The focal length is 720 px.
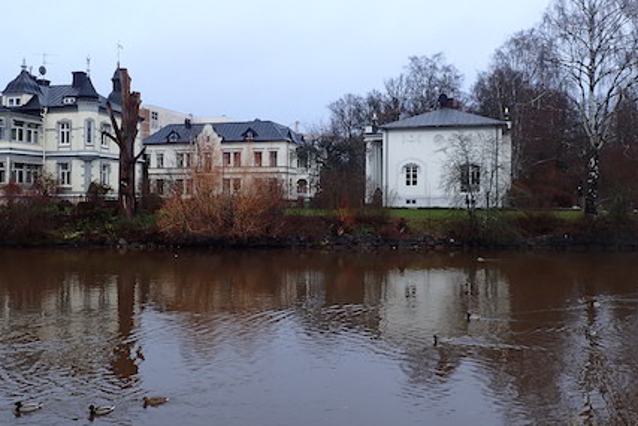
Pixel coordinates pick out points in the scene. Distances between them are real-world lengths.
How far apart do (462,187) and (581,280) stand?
16.5 meters

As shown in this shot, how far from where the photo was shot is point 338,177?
1799 inches

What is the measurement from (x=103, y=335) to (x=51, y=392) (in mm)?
4713

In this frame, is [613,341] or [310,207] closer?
[613,341]

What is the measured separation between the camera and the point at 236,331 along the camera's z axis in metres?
17.2

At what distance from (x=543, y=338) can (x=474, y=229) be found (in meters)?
24.1

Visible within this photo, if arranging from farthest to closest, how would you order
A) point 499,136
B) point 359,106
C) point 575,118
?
point 359,106
point 575,118
point 499,136

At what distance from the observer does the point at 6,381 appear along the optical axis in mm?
12437

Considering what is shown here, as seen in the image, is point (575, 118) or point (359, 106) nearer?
point (575, 118)

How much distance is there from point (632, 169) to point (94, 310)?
38106 mm

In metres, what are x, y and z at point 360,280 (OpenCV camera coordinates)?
(1.56, 2.51, 27.14)

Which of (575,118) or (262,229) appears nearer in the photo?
(262,229)

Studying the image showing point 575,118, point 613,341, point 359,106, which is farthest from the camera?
point 359,106

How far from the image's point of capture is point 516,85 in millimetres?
56350

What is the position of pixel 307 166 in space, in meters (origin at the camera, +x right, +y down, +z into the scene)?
(-0.99, -3.80, 59.18)

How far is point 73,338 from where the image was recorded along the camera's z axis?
16.1m

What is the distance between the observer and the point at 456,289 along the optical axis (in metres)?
24.9

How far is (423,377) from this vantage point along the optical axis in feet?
43.0

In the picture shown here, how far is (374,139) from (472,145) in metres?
8.19

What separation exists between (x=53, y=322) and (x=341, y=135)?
1935 inches

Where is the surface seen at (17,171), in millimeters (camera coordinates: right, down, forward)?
(-20478, -2838, 47995)

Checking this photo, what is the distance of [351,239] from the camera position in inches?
1590

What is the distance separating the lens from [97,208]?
43.3m
